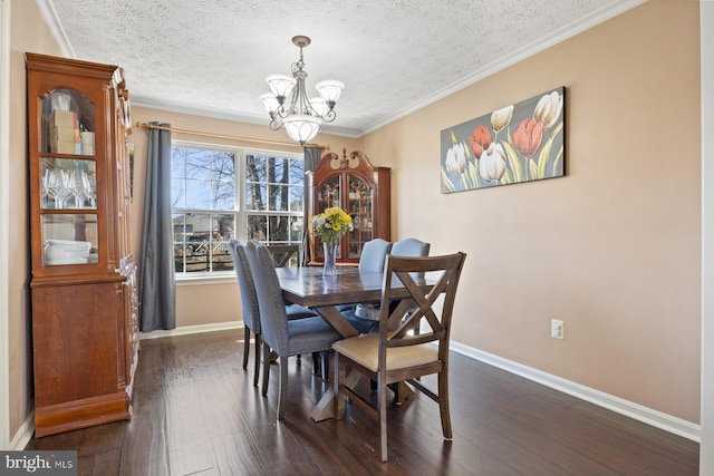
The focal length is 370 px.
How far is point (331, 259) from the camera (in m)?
2.91
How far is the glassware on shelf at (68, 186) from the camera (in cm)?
217.4
